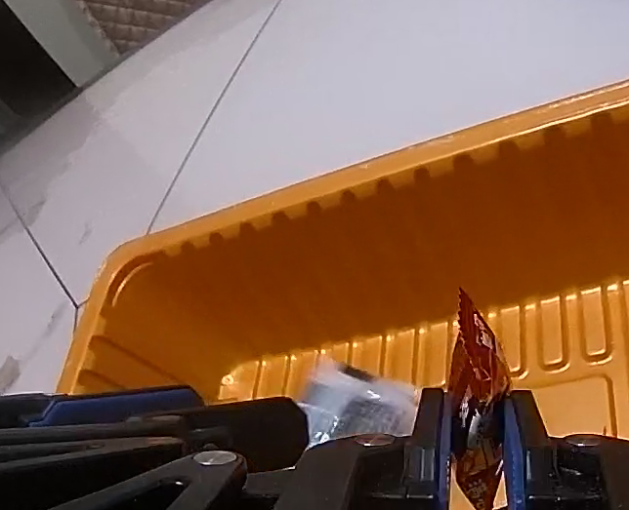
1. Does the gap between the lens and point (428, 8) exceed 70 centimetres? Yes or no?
no
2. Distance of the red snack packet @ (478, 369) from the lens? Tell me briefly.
It's roughly 13.3 centimetres from the lens.
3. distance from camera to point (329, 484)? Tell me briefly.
The depth is 8.7 centimetres.
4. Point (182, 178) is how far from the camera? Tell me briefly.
Depth: 47.6 centimetres.
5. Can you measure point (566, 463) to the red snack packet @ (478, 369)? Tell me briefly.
Estimated: 3.9 centimetres.
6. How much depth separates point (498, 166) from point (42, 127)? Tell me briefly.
Point (42, 127) is 50.1 centimetres farther back.
